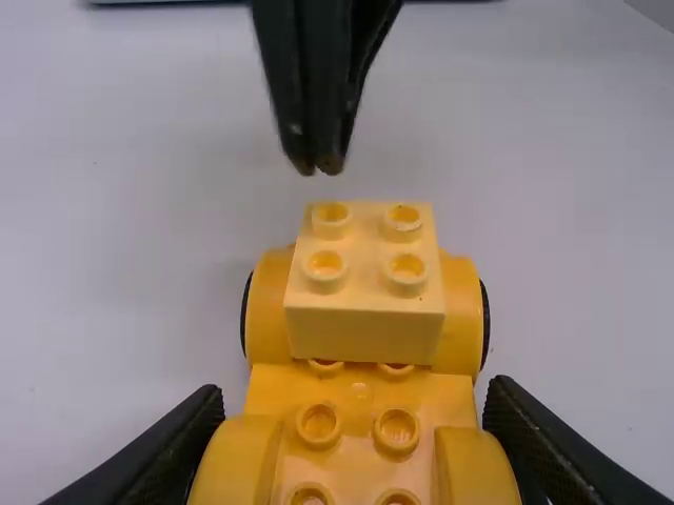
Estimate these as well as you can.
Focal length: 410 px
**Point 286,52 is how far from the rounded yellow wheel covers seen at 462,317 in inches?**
Between the rounded yellow wheel covers seen at 462,317 and point 286,52, the distance is 2.6 inches.

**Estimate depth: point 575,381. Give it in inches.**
Point 575,381 is at a depth of 4.5 inches.

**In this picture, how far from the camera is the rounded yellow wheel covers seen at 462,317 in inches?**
Seen from the camera, the rounded yellow wheel covers seen at 462,317 lies at a depth of 3.7 inches.

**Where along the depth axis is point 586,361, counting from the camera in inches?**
Measured from the camera, point 586,361 is 4.7 inches away.

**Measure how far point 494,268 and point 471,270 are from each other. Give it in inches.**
A string stretched from point 494,268 to point 471,270 would measure 1.9 inches.

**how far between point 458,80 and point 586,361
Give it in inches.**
A string stretched from point 458,80 to point 586,361 would measure 7.3 inches.

